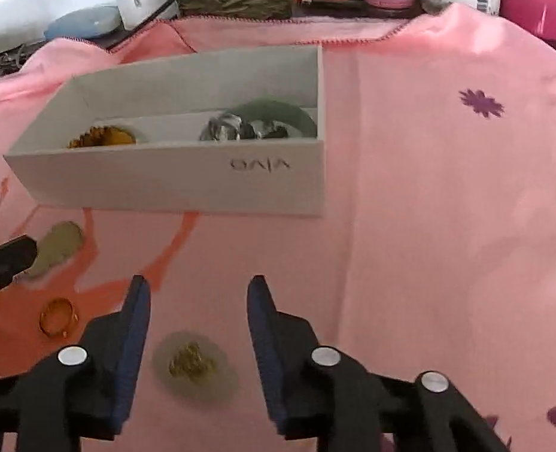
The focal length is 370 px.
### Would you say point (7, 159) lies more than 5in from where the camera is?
yes

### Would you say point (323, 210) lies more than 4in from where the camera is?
yes

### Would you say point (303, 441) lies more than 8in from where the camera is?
no

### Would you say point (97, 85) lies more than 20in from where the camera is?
no

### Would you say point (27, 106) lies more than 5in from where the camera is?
yes

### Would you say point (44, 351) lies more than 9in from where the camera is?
no

